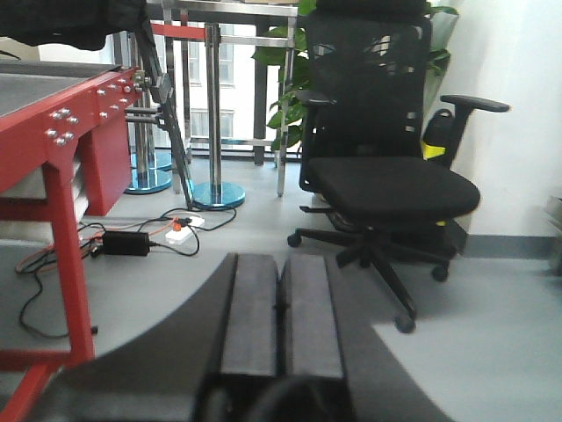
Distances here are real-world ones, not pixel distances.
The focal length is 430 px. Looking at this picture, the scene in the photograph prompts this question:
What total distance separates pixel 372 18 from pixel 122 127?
3.098ft

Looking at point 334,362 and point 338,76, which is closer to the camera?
point 334,362

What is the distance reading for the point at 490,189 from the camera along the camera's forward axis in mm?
1736

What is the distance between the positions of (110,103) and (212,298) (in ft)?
3.67

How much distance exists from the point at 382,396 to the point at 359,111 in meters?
1.61

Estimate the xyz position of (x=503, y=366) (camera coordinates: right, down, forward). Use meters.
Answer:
(0.672, 0.518, 1.273)

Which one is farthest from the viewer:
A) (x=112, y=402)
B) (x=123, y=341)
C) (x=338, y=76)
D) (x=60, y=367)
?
(x=338, y=76)

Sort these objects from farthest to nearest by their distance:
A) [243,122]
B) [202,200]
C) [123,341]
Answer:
[243,122] → [202,200] → [123,341]

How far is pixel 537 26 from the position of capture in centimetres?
151.5

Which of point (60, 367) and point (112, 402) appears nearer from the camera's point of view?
point (112, 402)

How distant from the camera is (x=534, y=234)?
70.83 inches

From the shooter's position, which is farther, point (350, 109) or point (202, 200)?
point (202, 200)

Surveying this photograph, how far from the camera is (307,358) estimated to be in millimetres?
78

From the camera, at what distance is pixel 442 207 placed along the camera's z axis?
1258 mm

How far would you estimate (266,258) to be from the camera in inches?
4.51

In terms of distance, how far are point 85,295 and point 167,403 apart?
1.07 metres

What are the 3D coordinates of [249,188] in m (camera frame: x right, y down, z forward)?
(-0.124, 0.002, 2.420)

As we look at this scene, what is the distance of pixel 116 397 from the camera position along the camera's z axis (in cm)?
6.1

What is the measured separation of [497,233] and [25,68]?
1.78 metres

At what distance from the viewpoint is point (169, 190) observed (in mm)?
2345

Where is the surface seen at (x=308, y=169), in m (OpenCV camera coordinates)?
(0.127, -0.065, 1.503)

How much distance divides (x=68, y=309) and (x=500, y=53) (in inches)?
63.88

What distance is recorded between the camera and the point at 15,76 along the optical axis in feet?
3.47
